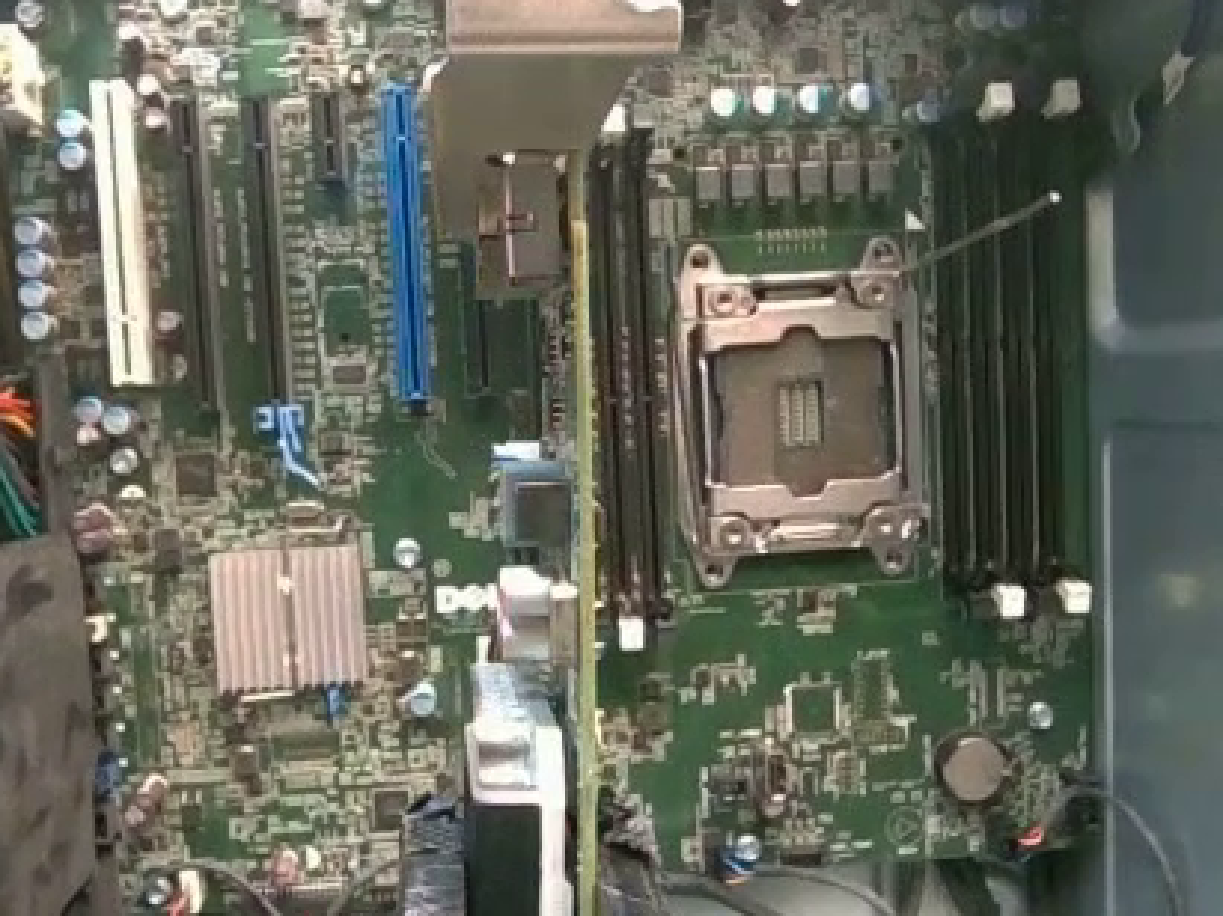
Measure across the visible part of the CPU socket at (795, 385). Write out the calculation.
Real span ≈ 8.4 cm
Edge pixels: (791, 273), (803, 553)
Span in the image = sqrt((803 - 791)^2 + (553 - 273)^2) = 280 px
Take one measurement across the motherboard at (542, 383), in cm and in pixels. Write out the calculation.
Real span ≈ 30.4 cm
Edge pixels: (73, 415), (1080, 348)
Span in the image = sqrt((1080 - 73)^2 + (415 - 348)^2) = 1009 px
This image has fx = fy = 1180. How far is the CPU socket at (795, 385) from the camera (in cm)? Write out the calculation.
Depth = focal length * real span / span in the image = 1180 * 8.4 / 280 = 35.4 cm
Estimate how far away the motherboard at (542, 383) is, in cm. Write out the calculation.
Depth = focal length * real span / span in the image = 1180 * 30.4 / 1009 = 35.6 cm
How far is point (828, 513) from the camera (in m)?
0.355
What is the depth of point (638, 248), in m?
0.348
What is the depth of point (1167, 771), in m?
0.331
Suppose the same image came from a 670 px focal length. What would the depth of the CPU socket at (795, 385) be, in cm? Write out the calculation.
Depth = focal length * real span / span in the image = 670 * 8.4 / 280 = 20.1 cm
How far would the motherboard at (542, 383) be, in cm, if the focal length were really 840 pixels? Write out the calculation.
Depth = focal length * real span / span in the image = 840 * 30.4 / 1009 = 25.3 cm
